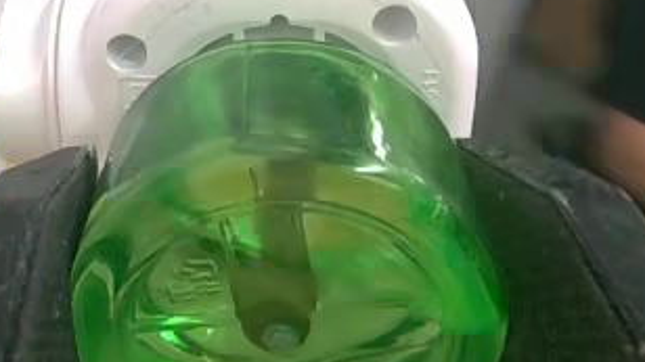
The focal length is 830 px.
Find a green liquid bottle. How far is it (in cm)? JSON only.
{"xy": [287, 304], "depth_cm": 8.4}
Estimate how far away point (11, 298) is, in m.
0.07
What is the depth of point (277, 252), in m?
0.08
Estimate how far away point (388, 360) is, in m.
0.09
